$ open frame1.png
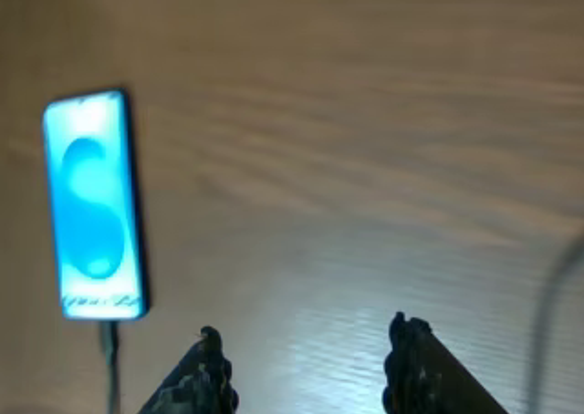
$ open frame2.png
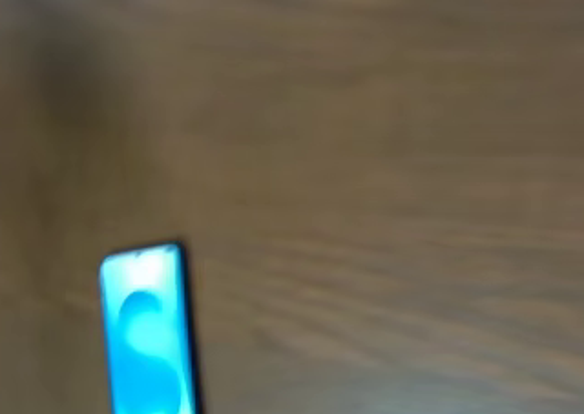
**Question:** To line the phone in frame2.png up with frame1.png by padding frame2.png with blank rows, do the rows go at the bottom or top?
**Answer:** Bottom.

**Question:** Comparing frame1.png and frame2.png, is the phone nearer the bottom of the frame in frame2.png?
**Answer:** Yes.

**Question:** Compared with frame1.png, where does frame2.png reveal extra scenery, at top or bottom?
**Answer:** Top.

